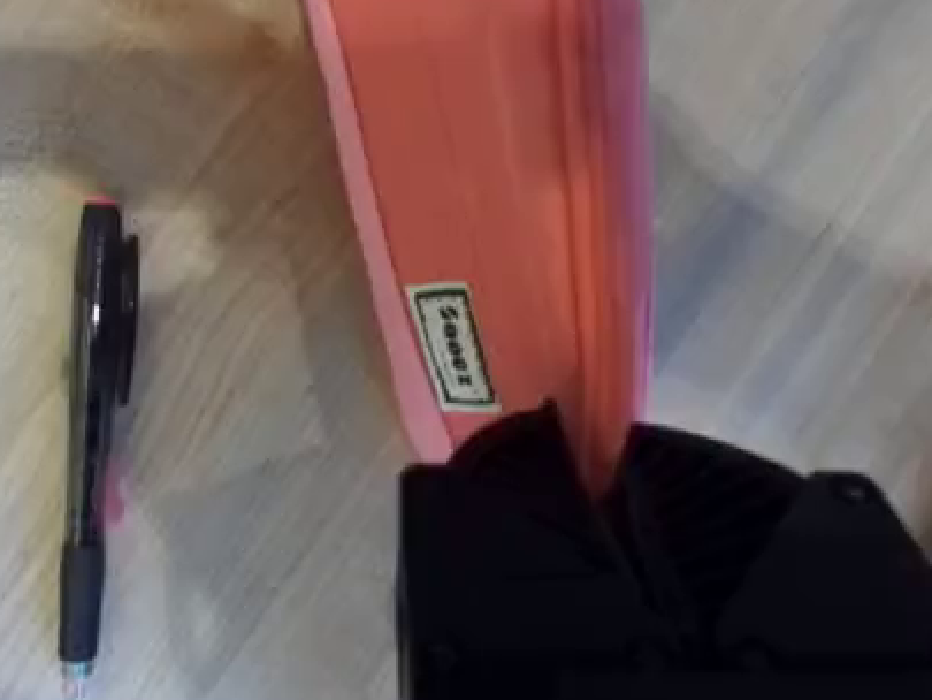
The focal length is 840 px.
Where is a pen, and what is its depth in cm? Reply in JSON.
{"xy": [93, 457], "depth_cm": 23.1}
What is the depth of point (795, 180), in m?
0.292
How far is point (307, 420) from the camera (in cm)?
25.5
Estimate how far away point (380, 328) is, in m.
0.250
